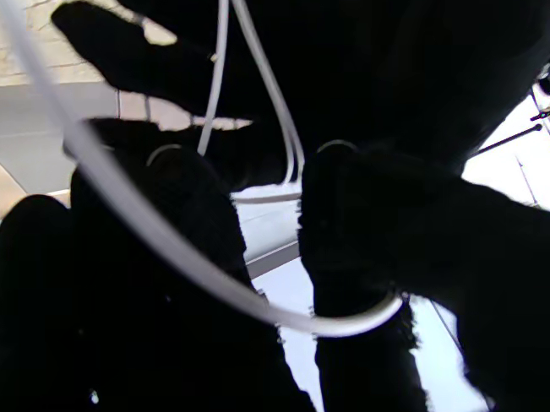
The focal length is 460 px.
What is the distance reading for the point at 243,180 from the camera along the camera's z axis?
0.159 meters

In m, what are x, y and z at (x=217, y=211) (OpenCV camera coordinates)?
(-0.012, 0.001, 0.096)

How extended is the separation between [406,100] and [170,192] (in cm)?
10.3

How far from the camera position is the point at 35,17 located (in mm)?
391

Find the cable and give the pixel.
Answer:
[118,196]

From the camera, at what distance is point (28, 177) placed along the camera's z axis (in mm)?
507

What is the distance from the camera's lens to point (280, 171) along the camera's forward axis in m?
0.163

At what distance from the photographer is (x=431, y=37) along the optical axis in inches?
6.30

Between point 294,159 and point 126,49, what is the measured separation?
0.066 metres

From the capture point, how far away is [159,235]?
8.9cm

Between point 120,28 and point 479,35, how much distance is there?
118 mm

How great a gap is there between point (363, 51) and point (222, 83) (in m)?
0.052

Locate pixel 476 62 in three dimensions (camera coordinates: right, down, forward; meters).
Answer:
(0.067, -0.048, 0.156)

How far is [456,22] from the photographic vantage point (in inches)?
6.24

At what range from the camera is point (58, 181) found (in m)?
0.531
